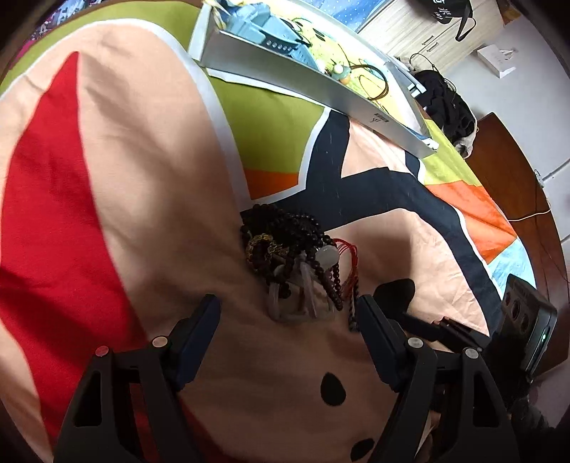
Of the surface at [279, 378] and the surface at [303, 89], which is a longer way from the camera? the surface at [303, 89]
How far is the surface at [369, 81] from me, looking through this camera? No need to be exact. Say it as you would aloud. twenty-seven centimetres
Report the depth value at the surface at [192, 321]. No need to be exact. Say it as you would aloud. eight centimetres
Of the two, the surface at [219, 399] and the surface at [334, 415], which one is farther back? the surface at [334, 415]
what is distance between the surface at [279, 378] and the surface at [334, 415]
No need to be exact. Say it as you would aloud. six centimetres
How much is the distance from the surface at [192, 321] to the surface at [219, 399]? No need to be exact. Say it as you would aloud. five centimetres
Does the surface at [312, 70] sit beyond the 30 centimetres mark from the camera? nope
